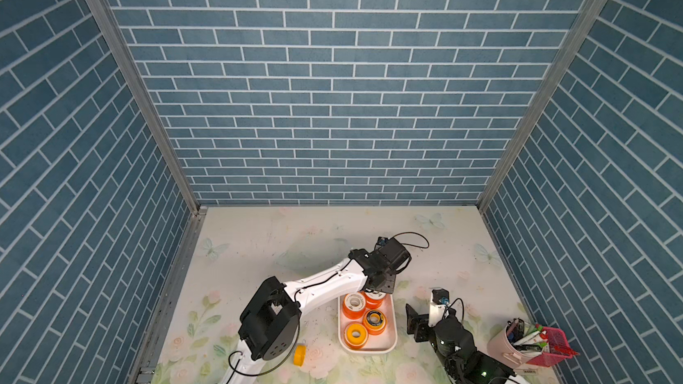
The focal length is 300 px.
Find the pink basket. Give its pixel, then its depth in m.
(555, 357), 0.794 m
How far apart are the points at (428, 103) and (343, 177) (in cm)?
38.9
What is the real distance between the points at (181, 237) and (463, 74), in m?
1.123
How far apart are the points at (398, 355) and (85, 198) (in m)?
0.890
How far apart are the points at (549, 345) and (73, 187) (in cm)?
122.5
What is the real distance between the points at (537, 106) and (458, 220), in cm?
46.1
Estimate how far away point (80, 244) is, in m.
0.687
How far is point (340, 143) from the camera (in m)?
1.045
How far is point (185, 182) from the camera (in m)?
1.154
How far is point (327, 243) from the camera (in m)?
1.132
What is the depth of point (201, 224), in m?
1.183
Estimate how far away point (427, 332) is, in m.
0.732
